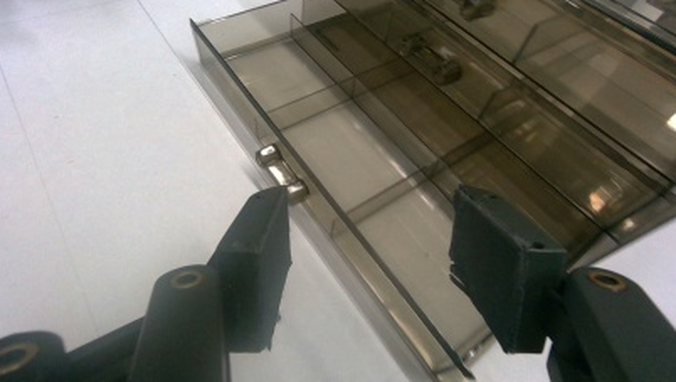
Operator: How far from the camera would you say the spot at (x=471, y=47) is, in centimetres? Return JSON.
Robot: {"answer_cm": 16}
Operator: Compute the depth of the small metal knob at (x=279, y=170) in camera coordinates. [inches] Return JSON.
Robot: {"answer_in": 7}
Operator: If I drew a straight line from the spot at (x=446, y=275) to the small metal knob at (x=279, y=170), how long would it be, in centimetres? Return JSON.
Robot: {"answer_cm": 9}
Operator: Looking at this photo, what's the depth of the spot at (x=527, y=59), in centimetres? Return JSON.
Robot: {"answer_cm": 15}
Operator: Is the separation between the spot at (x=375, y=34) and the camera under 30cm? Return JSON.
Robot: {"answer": true}
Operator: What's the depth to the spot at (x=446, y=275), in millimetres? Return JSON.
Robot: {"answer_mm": 173}
